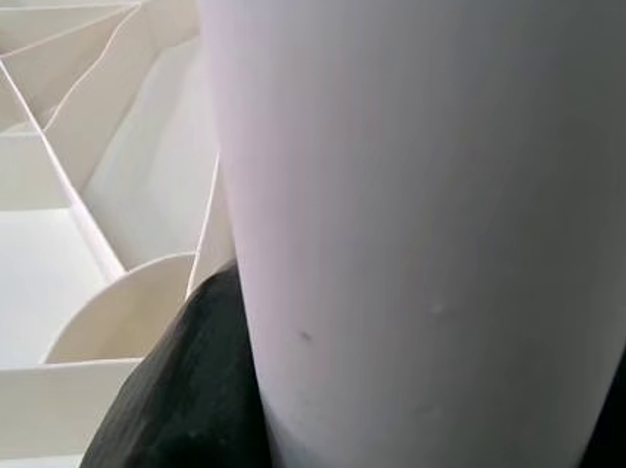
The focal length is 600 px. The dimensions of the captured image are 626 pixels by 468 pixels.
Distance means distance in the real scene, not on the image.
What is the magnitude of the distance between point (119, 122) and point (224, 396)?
256 millimetres

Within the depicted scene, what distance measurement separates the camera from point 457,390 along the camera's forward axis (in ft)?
0.167

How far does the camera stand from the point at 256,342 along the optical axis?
6.0 cm

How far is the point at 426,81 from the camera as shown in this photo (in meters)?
0.046

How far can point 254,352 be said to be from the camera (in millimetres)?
61

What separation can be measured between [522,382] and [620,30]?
3.0 centimetres

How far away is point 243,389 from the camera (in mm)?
62

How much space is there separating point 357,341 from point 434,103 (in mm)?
21

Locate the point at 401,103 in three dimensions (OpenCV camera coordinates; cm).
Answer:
(0.7, -1.1, 4.7)

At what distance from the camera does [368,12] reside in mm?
44

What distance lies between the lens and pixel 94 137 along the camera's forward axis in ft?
0.891

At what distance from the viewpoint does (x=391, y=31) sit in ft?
0.145

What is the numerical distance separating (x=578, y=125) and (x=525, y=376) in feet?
0.072

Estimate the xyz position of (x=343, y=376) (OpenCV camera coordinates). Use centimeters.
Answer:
(0.3, 1.3, 5.3)
